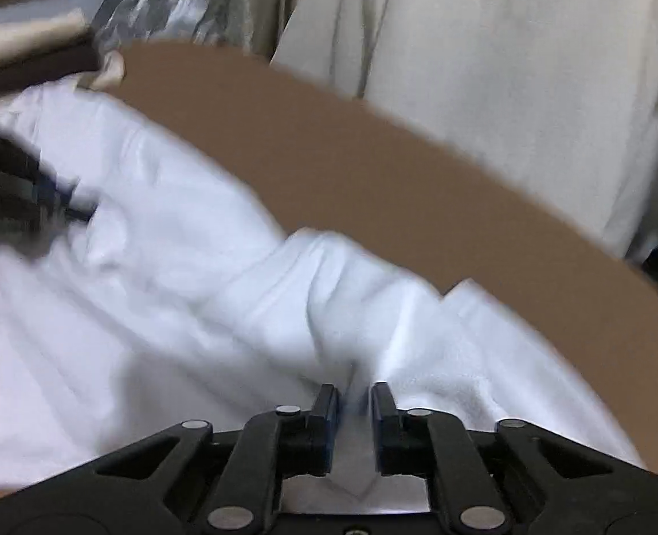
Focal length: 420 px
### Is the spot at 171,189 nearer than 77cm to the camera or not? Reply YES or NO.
YES

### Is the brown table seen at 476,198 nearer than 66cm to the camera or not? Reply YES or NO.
YES

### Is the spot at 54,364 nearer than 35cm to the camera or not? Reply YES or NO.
YES

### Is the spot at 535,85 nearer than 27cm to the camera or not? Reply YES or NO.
NO

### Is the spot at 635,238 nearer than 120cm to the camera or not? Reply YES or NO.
YES

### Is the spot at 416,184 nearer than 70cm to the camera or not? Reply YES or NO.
YES

